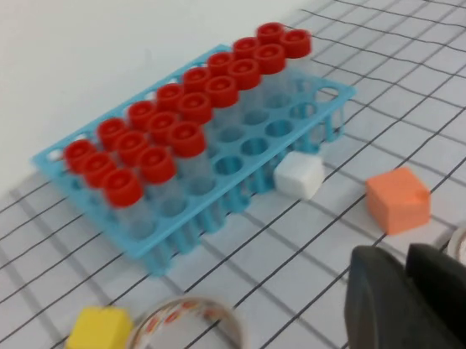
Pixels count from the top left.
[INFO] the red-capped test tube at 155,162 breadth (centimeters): 2.5
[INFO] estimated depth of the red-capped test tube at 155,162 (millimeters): 400
